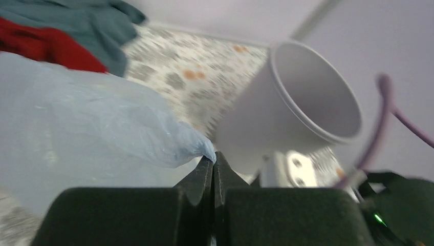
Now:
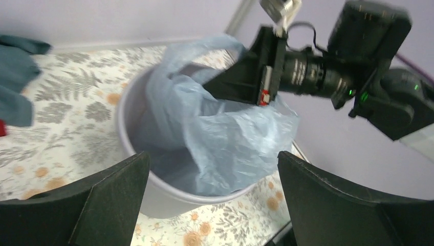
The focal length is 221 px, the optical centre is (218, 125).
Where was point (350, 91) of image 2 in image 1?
moved
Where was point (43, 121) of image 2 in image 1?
[133, 77]
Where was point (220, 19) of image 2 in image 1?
[284, 31]
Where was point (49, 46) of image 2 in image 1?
[146, 19]
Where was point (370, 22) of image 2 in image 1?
moved
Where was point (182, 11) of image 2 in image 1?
[257, 15]
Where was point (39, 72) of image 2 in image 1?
[136, 36]
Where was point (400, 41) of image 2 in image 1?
moved
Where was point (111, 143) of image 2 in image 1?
[183, 109]
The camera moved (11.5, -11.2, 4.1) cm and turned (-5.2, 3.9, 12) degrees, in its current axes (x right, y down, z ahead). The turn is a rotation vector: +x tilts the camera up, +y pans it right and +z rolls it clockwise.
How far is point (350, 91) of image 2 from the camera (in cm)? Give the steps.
In image 1: it moved, so can't triangulate
Depth by eye ≈ 28.4 cm
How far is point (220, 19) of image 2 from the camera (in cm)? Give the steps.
In image 1: (284, 31)
Lens distortion: small
Corrected for the turn = (284, 31) rotated by (5.2, -3.9, -12) degrees = (247, -3)
Parallax in x = 247 - 220 = 27 px
Pixels from centre = 247 - 218 = 29 px
Depth = (focal length · move right - pixels from centre · move ahead) / parallax = (221 · 11.5 - 29 · 4.1) / 27 = (2541.5 - 118.9) / 27 = 2422.6 / 27 = 89.7 cm
